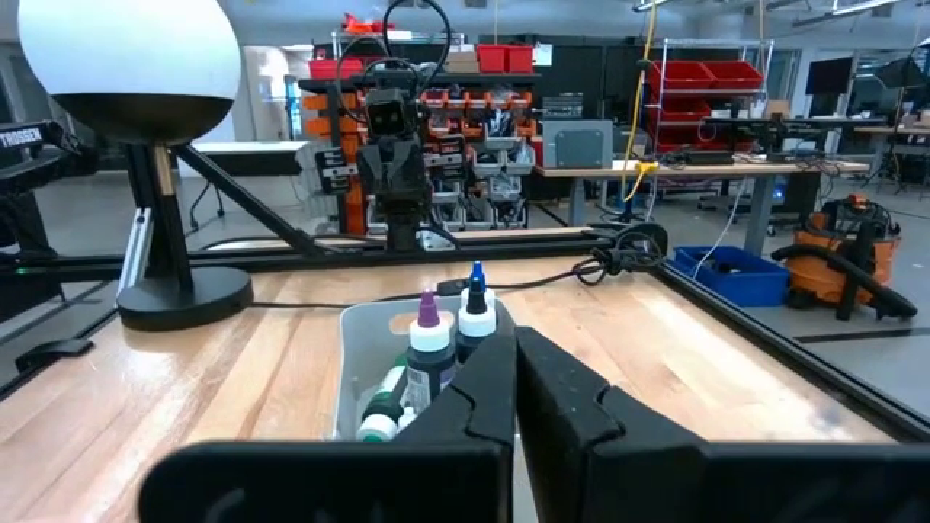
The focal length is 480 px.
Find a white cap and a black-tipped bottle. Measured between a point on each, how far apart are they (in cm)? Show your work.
White cap: pixel (379, 427), depth: about 32.7 cm
Black-tipped bottle: pixel (475, 314), depth: about 34.4 cm
Gap in the image plane: about 10.2 cm
Depth gap = 34.4 - 32.7 = 1.7 cm
Distance = sqrt(gap in the image plane^2 + depth gap^2) = sqrt(10.2^2 + 1.7^2) = 10.3 cm
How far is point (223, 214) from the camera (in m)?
3.698
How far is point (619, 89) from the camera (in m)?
3.937
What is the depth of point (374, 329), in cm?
41.0
